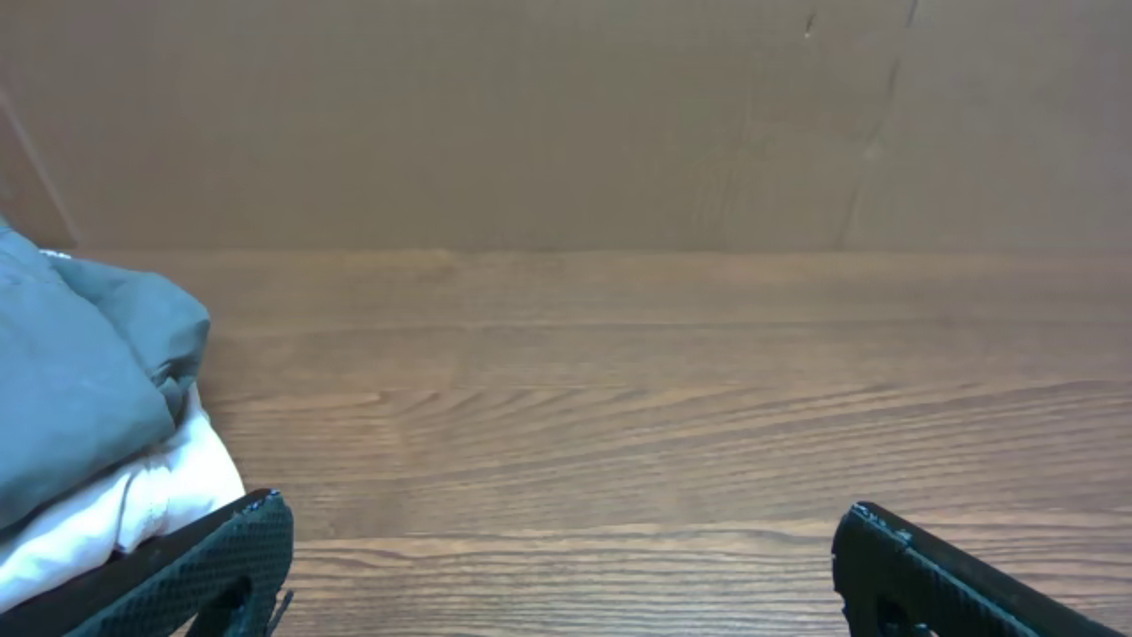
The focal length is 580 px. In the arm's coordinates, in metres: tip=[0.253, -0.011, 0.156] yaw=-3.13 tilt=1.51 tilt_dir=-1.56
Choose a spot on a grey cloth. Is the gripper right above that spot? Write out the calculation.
Grey cloth: pixel (103, 328)
Going straight down, the gripper lands: below the image
Gap right in the image ≈ -0.232 m
Gap up in the image ≈ 0.182 m
Image right, in the arm's axes = (cos(yaw), sin(yaw)) = (cos(-3.13), sin(-3.13)) = (-1.000, -0.012)
Image up, in the arm's axes = (-sin(yaw), cos(yaw)) = (0.012, -1.000)
Move = gap right * image right + gap up * image up = -0.232 * (-1.000, -0.012) + 0.182 * (0.012, -1.000) = (0.234, -0.179) m
New position = tip + move = (0.253, -0.011) + (0.234, -0.179) = (0.487, -0.190) m
Distance to move = sqrt(0.234^2 + (-0.179)^2) = 0.295 m
Lined up (within 0.02 m)? 0.295 >= 0.02, so no
